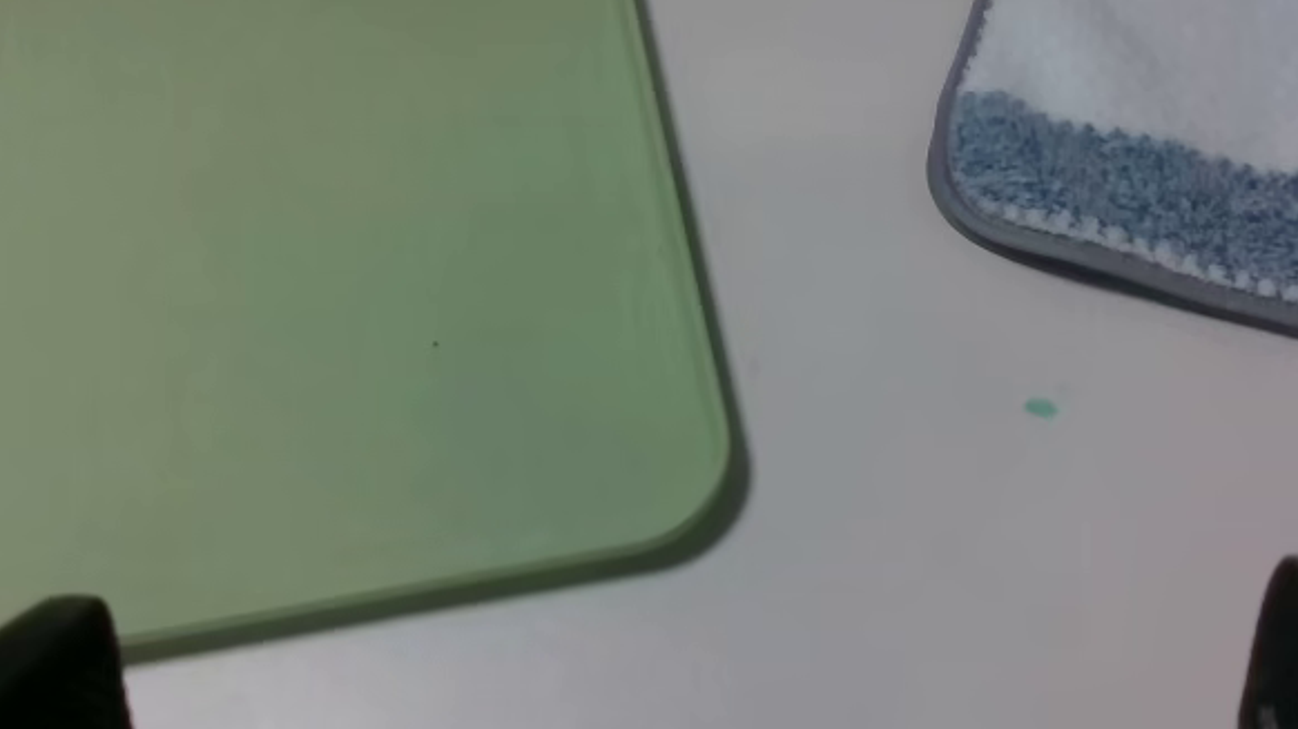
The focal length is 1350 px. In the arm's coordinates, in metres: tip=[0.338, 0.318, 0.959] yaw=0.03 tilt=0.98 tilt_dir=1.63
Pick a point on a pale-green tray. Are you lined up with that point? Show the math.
Pale-green tray: at (311, 253)
Spot straight below the gripper: below the image
Offset right in the image ≈ -0.120 m
Offset up in the image ≈ 0.234 m
Image right, in the arm's axes = (cos(yaw), sin(yaw)) = (cos(0.03), sin(0.03)) = (1.000, 0.030)
Image up, in the arm's axes = (-sin(yaw), cos(yaw)) = (-0.030, 1.000)
Move = offset right · image right + offset up · image up = -0.120 · (1.000, 0.030) + 0.234 · (-0.030, 1.000) = (-0.127, 0.230) m
New position = tip + move = (0.338, 0.318) + (-0.127, 0.230) = (0.211, 0.548) m
Length of the move = √((-0.127)² + 0.230²) = 0.263 m
Lined up (within 0.02 m)? 0.263 ≥ 0.02, so no
